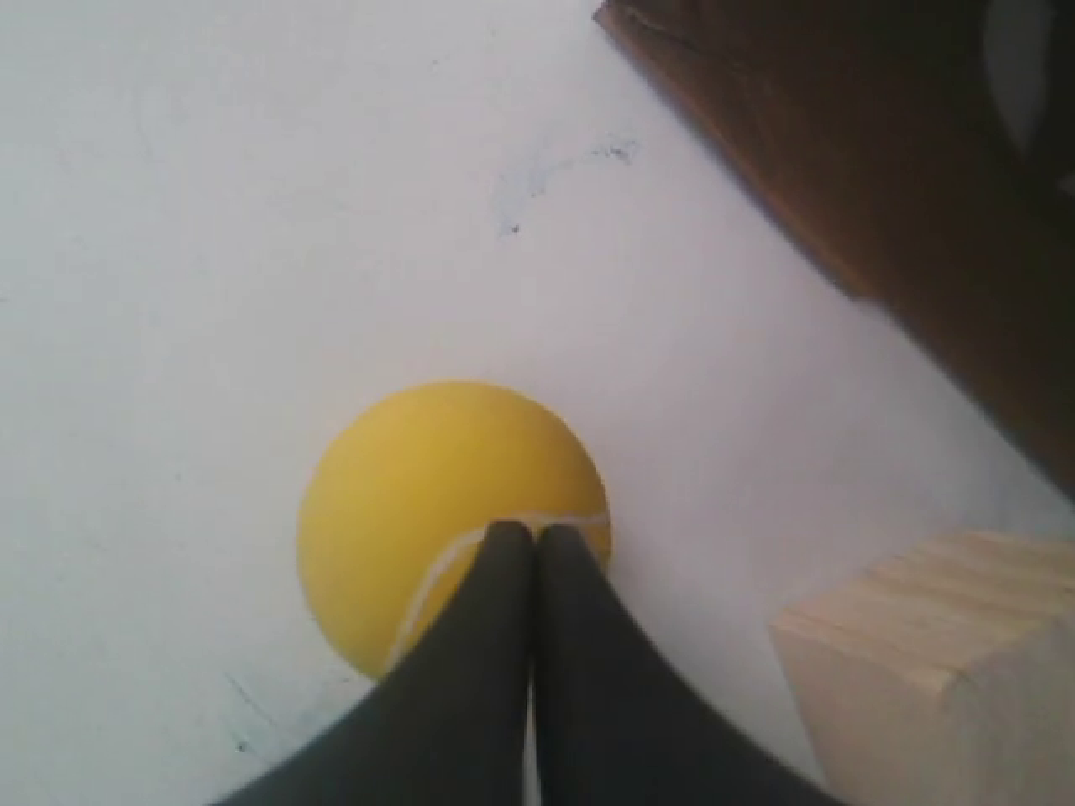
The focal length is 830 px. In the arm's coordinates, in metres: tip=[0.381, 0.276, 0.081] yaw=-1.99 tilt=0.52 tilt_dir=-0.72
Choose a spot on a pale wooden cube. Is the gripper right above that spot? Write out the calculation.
Pale wooden cube: pixel (931, 667)
Spot straight below the gripper: (474, 549)
Error right in the image: about 0.077 m
Error up in the image: about -0.016 m
Image right, in the arm's axes = (cos(yaw), sin(yaw)) = (cos(-1.99), sin(-1.99)) = (-0.407, -0.913)
Image up, in the arm's axes = (-sin(yaw), cos(yaw)) = (0.913, -0.407)
Move = error right * image right + error up * image up = 0.077 * (-0.407, -0.913) + (-0.016) * (0.913, -0.407) = (-0.046, -0.064) m
New position = tip + move = (0.381, 0.276) + (-0.046, -0.064) = (0.335, 0.212) m
Distance to move = sqrt((-0.046)^2 + (-0.064)^2) = 0.079 m
Lined up (within 0.02 m)? 0.079 >= 0.02, so no
